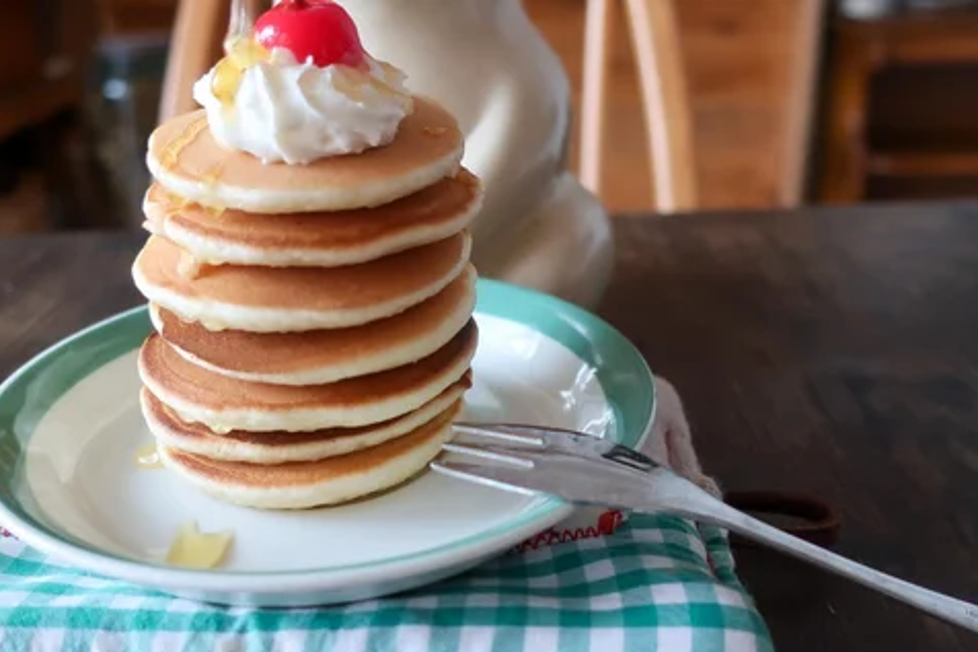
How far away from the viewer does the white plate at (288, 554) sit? around 0.371 meters
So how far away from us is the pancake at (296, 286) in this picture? around 0.369 meters
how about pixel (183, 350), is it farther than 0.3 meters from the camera yes
